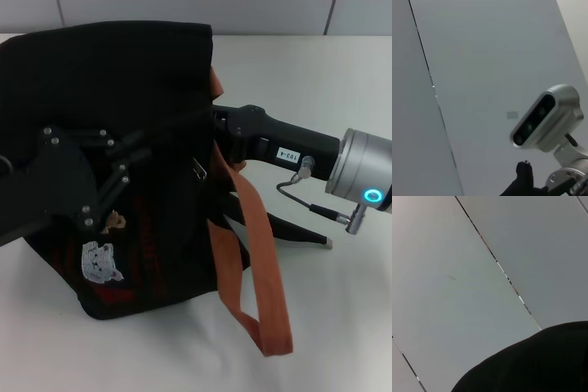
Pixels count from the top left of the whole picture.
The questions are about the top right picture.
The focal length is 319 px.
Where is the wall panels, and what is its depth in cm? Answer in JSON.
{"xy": [486, 49], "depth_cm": 93.4}
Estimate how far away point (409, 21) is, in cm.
99.1
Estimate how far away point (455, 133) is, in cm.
93.9
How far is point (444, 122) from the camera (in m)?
0.952
